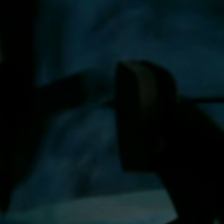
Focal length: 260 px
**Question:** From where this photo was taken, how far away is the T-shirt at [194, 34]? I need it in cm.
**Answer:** Estimated at 17.1 cm.

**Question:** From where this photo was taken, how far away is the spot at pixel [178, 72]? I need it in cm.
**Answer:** I'd say 17.1 cm.

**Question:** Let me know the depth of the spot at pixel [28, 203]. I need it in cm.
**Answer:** The spot at pixel [28, 203] sits about 13.3 cm away.

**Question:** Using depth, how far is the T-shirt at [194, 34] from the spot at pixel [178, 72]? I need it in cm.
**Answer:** It comes to 2.7 cm.

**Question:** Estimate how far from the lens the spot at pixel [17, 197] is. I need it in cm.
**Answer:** Maybe 13.0 cm.

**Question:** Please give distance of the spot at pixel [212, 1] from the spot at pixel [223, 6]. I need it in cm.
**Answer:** 0.9 cm

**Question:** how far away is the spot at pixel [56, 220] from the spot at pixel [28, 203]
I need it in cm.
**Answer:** Close to 2.0 cm.

